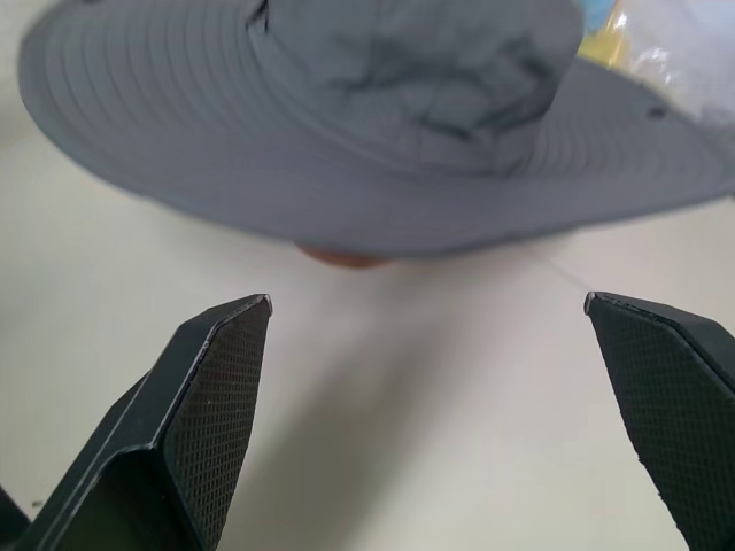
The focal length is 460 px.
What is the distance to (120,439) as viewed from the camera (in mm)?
57

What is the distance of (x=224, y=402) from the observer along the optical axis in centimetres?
7.4

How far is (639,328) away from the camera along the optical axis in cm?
8.3

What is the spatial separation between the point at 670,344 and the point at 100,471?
8.5 centimetres

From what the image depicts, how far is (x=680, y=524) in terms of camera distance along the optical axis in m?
0.072

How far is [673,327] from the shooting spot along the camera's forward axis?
0.247 ft

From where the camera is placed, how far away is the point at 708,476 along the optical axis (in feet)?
0.219

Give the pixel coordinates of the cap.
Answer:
(379, 102)

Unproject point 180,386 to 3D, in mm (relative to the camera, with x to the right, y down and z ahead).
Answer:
(-26, 16, 64)

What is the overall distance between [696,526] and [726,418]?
2.0cm

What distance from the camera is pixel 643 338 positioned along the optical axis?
8.1 cm

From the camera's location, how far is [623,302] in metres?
0.090

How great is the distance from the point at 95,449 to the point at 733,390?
85 mm

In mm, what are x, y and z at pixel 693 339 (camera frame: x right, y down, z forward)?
(52, 10, 71)

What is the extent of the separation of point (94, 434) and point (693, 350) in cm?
8.8
